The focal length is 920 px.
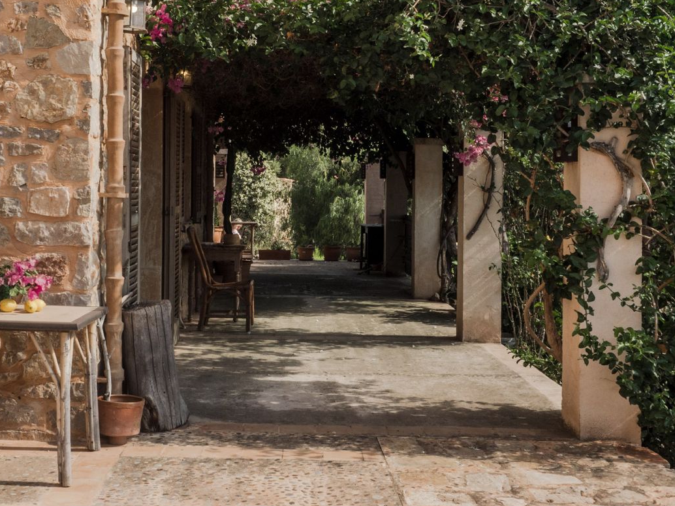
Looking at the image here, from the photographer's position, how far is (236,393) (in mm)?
5892

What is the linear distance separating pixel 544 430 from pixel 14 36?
136 inches

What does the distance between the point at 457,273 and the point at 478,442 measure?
4.51 metres

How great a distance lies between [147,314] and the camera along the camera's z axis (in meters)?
4.93

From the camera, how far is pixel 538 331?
8.44m

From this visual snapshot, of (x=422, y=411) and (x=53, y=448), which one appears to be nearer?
(x=53, y=448)

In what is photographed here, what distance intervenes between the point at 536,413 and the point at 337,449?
1.47 metres

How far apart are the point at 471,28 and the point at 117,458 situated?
9.17 feet

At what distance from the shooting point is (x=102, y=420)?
463 centimetres

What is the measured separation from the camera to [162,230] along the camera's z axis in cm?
732

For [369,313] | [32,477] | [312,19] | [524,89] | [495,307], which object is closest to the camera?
[32,477]

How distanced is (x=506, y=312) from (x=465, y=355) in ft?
5.55

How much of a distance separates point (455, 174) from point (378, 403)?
17.0 feet

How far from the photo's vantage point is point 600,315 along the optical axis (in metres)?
4.87

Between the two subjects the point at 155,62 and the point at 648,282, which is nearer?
the point at 648,282

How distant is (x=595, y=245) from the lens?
4.83 m

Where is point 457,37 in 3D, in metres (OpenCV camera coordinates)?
(0.63, -1.13, 4.80)

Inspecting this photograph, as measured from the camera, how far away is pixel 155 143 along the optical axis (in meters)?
7.23

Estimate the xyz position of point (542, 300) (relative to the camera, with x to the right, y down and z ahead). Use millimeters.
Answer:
(1247, 285, 5729)

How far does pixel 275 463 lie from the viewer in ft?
14.4

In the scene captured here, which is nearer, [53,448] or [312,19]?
[53,448]

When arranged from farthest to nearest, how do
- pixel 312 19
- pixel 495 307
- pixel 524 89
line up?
pixel 495 307, pixel 312 19, pixel 524 89

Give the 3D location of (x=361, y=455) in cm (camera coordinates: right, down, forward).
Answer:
(11, 96, 453)
